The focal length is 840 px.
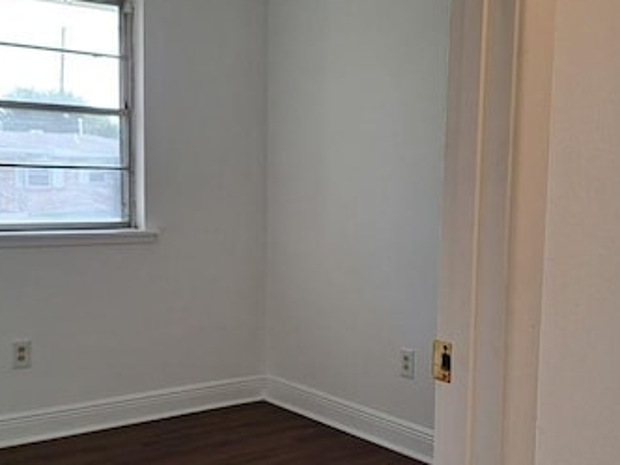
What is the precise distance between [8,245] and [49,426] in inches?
32.1

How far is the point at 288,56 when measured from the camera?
4108mm

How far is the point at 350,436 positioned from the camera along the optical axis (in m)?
3.76

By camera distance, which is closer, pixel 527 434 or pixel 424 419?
pixel 527 434

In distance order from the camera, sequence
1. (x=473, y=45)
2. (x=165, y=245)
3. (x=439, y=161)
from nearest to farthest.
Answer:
(x=473, y=45) < (x=439, y=161) < (x=165, y=245)

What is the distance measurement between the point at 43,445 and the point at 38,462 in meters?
0.21

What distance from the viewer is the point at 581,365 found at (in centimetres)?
123

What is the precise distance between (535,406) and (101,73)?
3.10 meters

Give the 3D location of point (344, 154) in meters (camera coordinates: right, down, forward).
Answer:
(0.16, -0.35, 3.81)

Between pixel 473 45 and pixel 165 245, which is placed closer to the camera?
pixel 473 45

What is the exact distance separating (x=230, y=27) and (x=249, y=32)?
0.36 ft

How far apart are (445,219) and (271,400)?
3.25m

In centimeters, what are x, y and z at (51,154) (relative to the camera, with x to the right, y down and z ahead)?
(-113, -34, 367)

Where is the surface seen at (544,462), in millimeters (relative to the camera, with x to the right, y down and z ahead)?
(336, 329, 1192)

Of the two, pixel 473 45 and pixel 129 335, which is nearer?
pixel 473 45

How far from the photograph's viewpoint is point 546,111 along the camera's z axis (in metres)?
1.12

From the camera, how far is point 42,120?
3644 millimetres

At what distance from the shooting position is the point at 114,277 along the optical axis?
12.5ft

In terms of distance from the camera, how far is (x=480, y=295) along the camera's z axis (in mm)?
1133

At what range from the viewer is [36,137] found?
3.63 meters

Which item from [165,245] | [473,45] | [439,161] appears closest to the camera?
[473,45]

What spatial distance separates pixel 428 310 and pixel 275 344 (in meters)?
1.11

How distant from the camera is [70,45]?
12.2 feet
